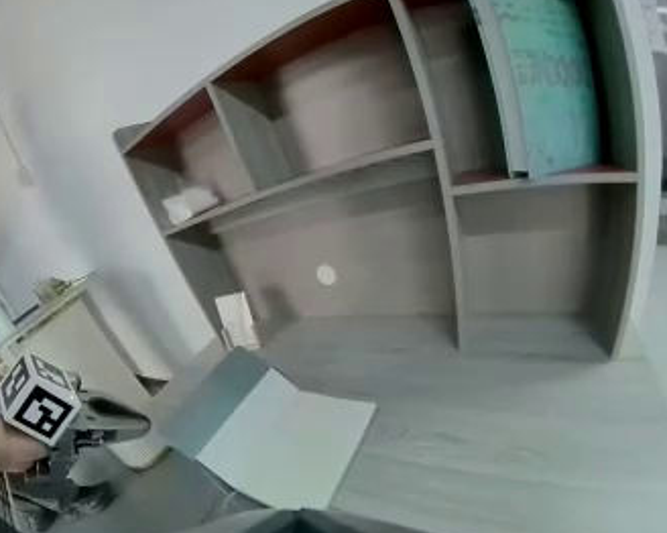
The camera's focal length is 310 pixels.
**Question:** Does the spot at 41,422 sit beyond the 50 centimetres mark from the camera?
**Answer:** No.

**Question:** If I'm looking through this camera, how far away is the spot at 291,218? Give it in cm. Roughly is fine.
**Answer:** 70

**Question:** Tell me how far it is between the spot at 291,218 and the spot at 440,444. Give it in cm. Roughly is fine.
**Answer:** 54

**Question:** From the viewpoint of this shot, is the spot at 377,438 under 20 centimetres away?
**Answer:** No.

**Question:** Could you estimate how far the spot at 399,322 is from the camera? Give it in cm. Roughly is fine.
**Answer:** 66

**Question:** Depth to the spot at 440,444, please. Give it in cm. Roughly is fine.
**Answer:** 35

